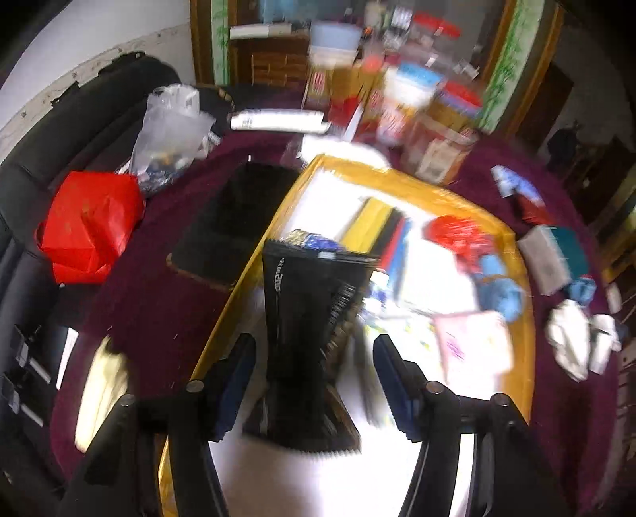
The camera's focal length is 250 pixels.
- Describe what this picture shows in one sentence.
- A gripper with two black fingers reaches toward a black packet lying in a yellow-rimmed tray of assorted items, on a maroon-covered table with jars and other clutter.
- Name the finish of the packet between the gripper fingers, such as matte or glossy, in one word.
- Glossy
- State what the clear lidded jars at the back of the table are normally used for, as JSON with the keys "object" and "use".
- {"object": "clear lidded jars", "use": "storing food or other small items"}
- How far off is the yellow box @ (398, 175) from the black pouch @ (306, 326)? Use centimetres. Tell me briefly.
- Close to 17.5 centimetres.
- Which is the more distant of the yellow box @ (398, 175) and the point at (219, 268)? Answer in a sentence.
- The yellow box @ (398, 175) is the more distant one.
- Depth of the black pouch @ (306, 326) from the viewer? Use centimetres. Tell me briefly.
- 13.5 centimetres or so.
